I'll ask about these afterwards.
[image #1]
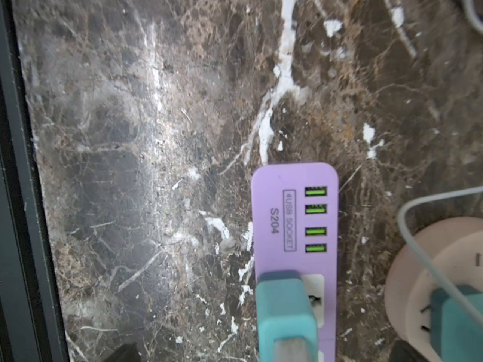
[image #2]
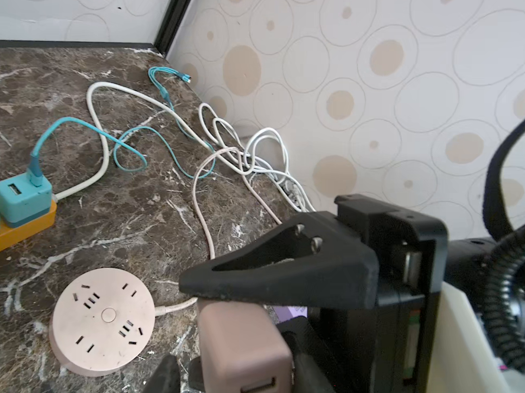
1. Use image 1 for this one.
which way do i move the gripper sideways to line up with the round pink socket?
right
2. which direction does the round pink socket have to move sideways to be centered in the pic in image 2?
right
